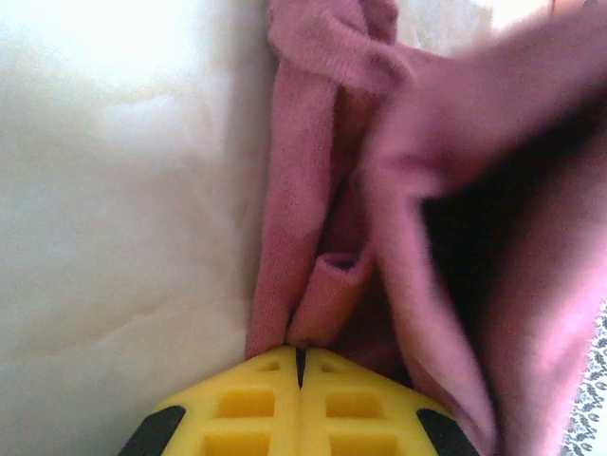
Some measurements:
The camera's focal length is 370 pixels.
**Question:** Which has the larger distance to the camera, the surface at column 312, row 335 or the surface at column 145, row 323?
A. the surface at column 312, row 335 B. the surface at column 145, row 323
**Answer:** A.

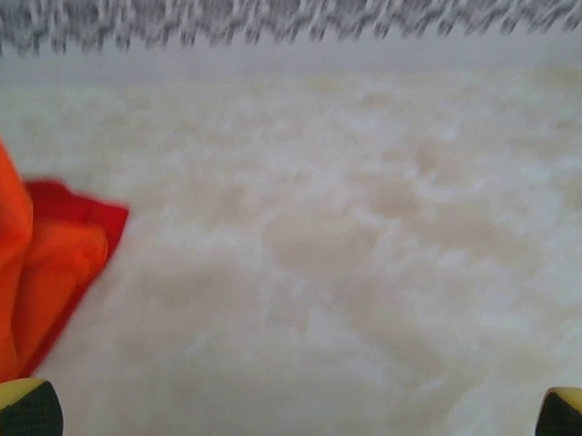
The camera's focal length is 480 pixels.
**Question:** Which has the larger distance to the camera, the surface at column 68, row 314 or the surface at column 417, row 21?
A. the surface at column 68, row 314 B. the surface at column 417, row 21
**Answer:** B.

